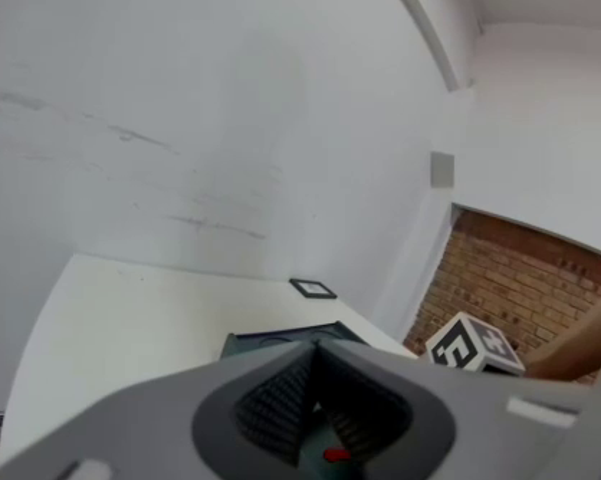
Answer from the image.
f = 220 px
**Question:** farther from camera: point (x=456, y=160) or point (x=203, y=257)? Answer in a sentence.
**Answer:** Looking at point (x=456, y=160) and point (x=203, y=257), the one further back is point (x=456, y=160).

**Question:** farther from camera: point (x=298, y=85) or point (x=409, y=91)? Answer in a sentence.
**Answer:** Looking at point (x=298, y=85) and point (x=409, y=91), the one further back is point (x=409, y=91).

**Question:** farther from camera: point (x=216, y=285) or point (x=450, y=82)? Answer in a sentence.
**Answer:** Looking at point (x=216, y=285) and point (x=450, y=82), the one further back is point (x=450, y=82).

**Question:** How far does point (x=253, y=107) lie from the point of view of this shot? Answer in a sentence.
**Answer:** The range from the camera to point (x=253, y=107) is 49.5 centimeters.

